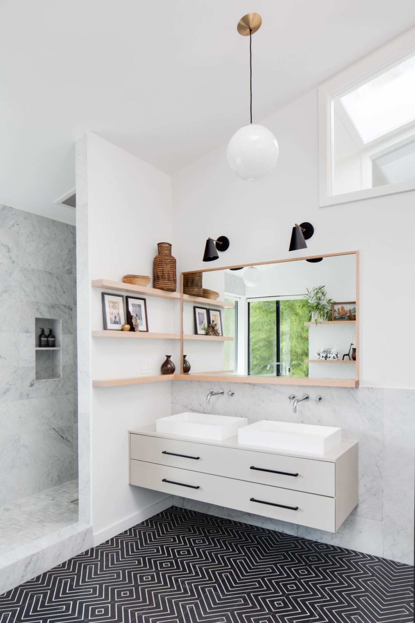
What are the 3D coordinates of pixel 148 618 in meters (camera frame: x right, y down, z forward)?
(-0.29, 1.50, 2.07)

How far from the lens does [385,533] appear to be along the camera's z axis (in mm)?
2664

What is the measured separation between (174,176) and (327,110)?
4.58 feet

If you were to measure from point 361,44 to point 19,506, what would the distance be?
4.03 m

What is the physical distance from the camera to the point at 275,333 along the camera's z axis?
3.14 metres

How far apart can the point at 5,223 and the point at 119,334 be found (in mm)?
1497

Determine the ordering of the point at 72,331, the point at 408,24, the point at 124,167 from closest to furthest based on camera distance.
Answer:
the point at 408,24, the point at 124,167, the point at 72,331

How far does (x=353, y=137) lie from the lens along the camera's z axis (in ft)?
9.75

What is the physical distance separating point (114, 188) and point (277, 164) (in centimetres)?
124

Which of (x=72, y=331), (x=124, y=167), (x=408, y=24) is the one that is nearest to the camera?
(x=408, y=24)

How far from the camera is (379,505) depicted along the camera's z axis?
8.83 feet

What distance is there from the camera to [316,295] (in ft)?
9.82

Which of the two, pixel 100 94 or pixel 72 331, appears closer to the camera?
pixel 100 94

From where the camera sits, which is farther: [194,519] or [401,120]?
[194,519]

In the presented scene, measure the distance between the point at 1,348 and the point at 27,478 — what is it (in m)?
1.11

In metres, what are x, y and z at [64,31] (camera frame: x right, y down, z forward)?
(-0.72, -1.41, 2.15)

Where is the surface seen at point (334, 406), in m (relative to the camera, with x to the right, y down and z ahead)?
(0.87, 0.65, 2.90)

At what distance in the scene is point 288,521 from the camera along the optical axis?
2.59 metres

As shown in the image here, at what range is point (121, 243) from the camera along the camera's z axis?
10.4 feet

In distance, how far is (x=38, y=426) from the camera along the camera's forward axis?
12.0ft

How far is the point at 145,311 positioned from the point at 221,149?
1.46 m

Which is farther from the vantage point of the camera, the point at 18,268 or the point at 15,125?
the point at 18,268

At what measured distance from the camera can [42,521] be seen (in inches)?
116
